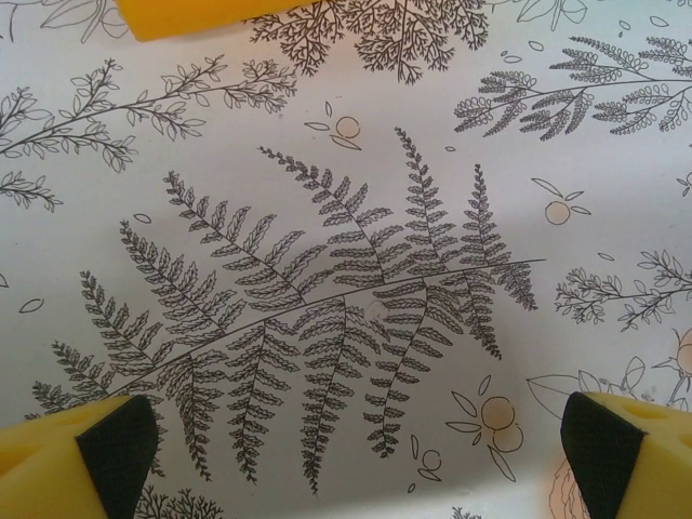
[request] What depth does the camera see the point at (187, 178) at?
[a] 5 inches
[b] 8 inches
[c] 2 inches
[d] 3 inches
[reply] [a] 5 inches
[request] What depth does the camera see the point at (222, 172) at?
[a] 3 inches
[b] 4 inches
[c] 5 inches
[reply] [c] 5 inches
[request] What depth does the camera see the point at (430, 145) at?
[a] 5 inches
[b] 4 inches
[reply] [a] 5 inches
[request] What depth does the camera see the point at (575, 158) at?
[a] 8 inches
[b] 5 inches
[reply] [b] 5 inches
